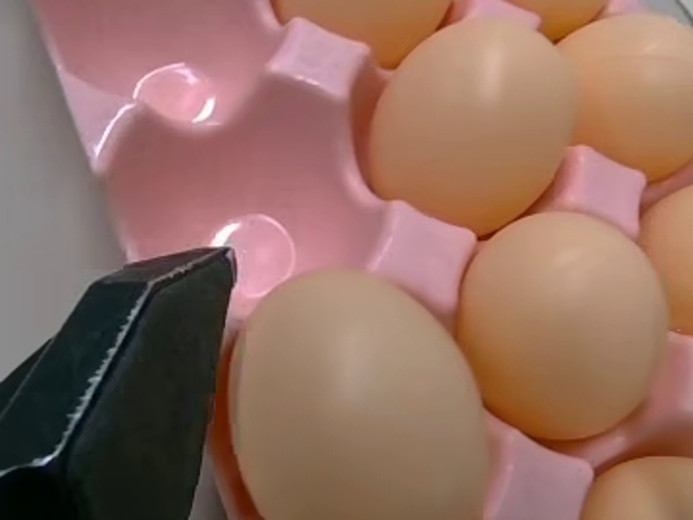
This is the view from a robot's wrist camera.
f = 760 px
Depth to the egg near (357, 422), please. Measure in cm. Number only. 10.7
Which lies at a shorter distance from the camera: the spot at (478, 430) or the spot at (641, 110)? spot at (478, 430)
what is distance between the egg near (357, 422) and the spot at (278, 303)
Measure in cm. Number only. 2.3
the depth at the spot at (603, 324) (cm)? Number only. 12.4
Looking at this photo, what's the depth of the spot at (638, 264) (cm)? Number only. 12.9
Q: distance between the spot at (641, 110) and the spot at (638, 264) (cm)? Number only. 4.4
Work out how far the spot at (682, 503) is from the camera's viewpoint. Measure in cm. Number only. 12.1
